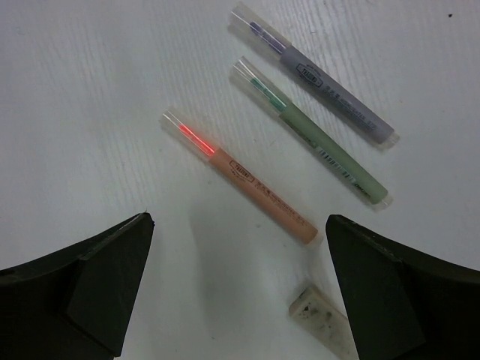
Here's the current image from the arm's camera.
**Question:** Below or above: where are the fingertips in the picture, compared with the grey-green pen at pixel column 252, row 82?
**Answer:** Below

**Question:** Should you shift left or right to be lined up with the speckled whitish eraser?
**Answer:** Right

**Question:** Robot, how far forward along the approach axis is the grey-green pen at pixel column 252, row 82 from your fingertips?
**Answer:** Around 76mm

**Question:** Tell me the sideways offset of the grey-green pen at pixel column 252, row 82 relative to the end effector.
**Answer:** Right by 8mm

